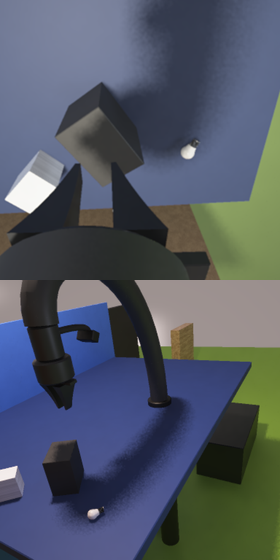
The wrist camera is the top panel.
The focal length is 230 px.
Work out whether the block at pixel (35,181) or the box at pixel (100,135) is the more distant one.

the block

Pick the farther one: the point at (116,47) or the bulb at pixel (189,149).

The bulb at pixel (189,149) is further away.

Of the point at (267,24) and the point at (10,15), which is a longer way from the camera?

The point at (267,24).

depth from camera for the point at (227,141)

Roughly 38.0 centimetres from the viewpoint.

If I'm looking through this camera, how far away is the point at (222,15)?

Around 28.7 centimetres.

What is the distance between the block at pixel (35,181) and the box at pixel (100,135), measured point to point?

approx 14.2 centimetres

